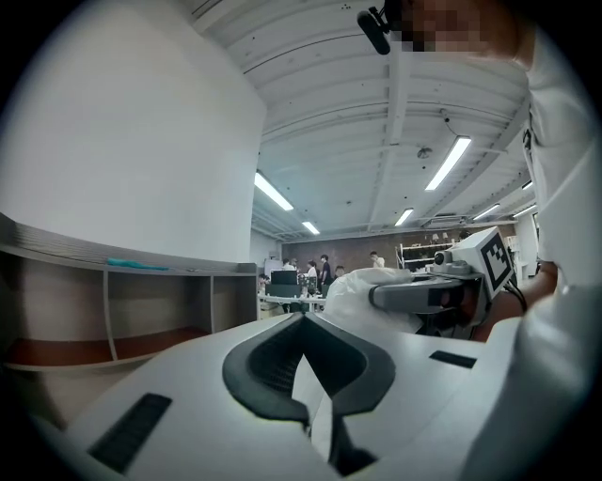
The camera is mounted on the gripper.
camera distance the surface at (265, 290) minus the surface at (264, 124) - 4.6 ft
camera distance the surface at (354, 210) minus the surface at (408, 147) - 8.1 ft
camera distance the surface at (409, 229) minus the pack at (360, 286) - 13.6 ft
lens-to-surface at (387, 157) distance - 5.4 ft
dist the surface at (387, 157) to the pack at (360, 286) - 7.4 ft
distance the surface at (408, 147) to the surface at (264, 124) - 6.0 ft
